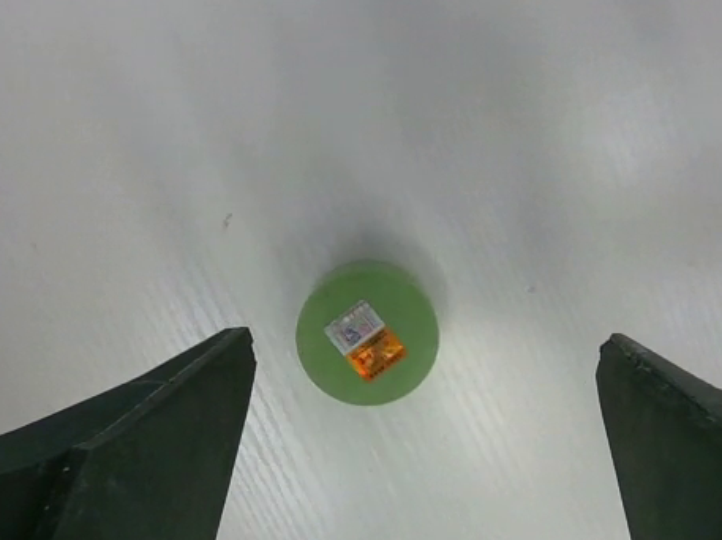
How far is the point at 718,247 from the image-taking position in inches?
8.49

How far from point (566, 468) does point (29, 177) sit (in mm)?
224

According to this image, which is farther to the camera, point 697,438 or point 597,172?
point 597,172

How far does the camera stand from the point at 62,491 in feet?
0.253

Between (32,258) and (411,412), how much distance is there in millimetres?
148

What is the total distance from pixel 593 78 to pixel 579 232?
0.054 metres

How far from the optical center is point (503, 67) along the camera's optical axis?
0.208 m

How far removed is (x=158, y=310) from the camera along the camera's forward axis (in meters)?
0.231

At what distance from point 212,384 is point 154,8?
0.144 m

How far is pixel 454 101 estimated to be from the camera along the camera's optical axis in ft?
0.693

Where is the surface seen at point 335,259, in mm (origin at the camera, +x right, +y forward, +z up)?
(-9, 224, 4)

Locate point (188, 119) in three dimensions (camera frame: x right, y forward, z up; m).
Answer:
(-0.058, 0.217, 0.052)

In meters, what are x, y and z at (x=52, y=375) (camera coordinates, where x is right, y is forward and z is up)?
(-0.113, 0.237, -0.039)

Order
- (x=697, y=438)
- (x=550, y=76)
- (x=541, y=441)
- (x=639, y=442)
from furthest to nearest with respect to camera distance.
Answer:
(x=541, y=441), (x=550, y=76), (x=639, y=442), (x=697, y=438)

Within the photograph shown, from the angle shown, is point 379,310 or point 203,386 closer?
point 203,386

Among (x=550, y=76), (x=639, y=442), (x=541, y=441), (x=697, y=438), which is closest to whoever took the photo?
(x=697, y=438)

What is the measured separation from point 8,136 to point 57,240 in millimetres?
38

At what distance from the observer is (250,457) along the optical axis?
0.788 ft

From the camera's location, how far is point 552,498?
0.238 m

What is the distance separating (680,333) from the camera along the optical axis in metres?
0.222

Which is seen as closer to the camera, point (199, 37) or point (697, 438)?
point (697, 438)

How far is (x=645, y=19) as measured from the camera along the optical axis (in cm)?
20.3

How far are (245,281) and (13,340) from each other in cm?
8.8
